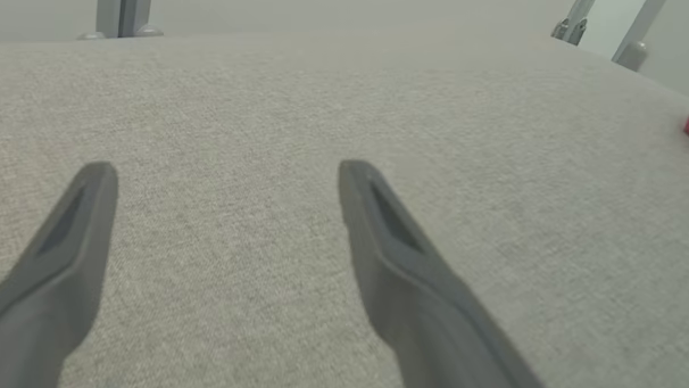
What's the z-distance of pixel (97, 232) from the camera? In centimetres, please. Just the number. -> 8.2
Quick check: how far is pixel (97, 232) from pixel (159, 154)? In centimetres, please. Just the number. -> 14.0
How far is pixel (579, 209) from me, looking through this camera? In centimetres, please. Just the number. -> 28.6
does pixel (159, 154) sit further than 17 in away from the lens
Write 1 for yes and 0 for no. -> 0
